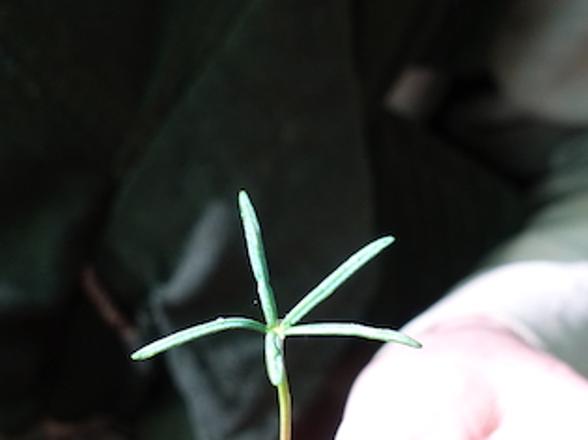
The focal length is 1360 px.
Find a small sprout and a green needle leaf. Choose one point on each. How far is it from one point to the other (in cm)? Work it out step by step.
Small sprout: pixel (275, 353), depth ≈ 23.0 cm
Green needle leaf: pixel (359, 332), depth ≈ 23.3 cm
Gap across the image ≈ 1.5 cm
Depth gap = 23.3 - 23.0 = 0.3 cm
Distance = √(gap across the image² + depth gap²) = √(1.5² + 0.3²) = 1.5 cm
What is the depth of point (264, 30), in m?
0.301
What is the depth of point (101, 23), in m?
0.300
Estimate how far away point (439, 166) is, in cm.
37.1
